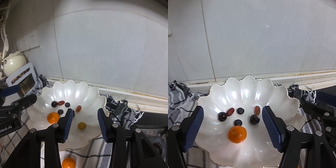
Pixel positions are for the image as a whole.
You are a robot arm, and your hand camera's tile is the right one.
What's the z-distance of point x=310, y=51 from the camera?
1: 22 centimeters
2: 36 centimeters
2
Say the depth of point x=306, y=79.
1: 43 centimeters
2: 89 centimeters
1
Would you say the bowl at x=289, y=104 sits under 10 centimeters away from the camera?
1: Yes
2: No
2
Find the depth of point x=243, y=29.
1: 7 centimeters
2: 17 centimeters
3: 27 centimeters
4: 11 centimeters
3
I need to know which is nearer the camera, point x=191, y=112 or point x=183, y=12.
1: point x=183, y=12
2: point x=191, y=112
1
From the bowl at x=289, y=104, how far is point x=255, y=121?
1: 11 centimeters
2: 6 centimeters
1
